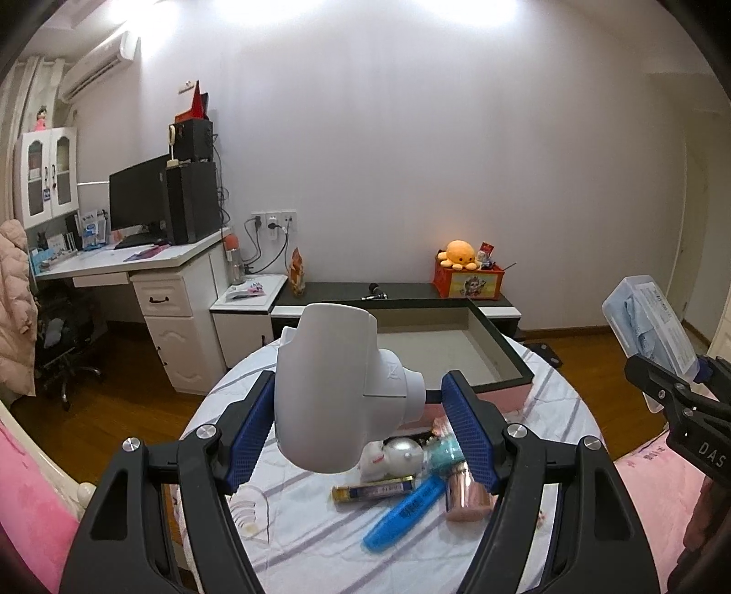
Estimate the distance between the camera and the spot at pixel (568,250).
141.2 cm.
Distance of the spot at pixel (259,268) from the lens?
146.1 cm.
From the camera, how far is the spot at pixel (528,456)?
5.6 cm.
